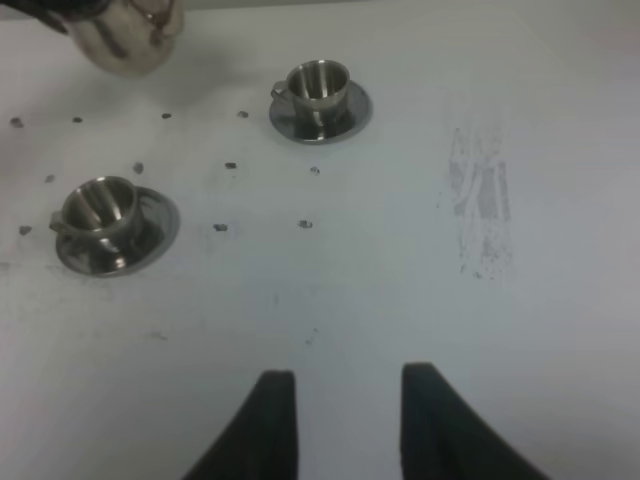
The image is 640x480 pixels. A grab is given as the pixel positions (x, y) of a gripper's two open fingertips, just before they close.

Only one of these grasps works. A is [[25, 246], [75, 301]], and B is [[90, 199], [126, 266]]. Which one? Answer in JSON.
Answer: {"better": "B", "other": "misses"}

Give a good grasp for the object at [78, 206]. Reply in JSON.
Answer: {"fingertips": [[50, 251], [137, 188]]}

